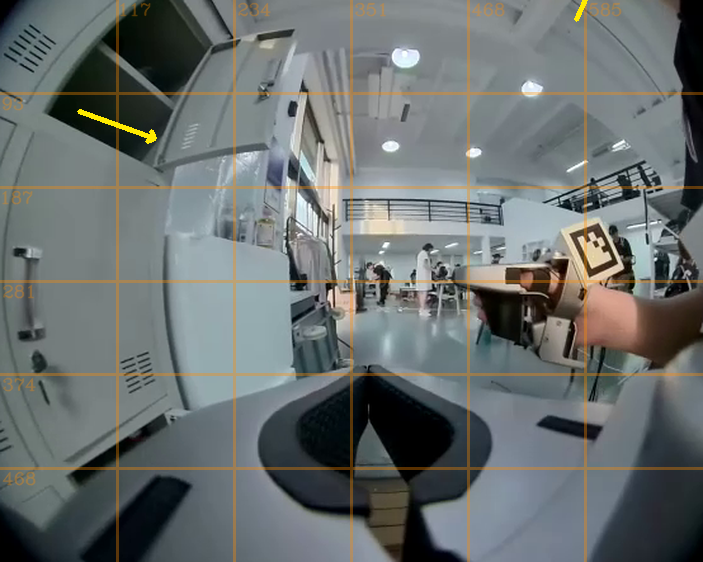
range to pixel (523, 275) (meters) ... 0.16
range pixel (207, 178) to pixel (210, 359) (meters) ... 0.51
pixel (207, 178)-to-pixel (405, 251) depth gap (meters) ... 5.03
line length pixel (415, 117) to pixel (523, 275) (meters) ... 5.55
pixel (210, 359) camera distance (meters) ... 0.37
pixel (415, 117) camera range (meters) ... 3.69
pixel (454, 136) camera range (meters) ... 4.08
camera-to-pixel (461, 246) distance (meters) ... 5.13
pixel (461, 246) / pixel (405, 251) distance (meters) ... 1.70
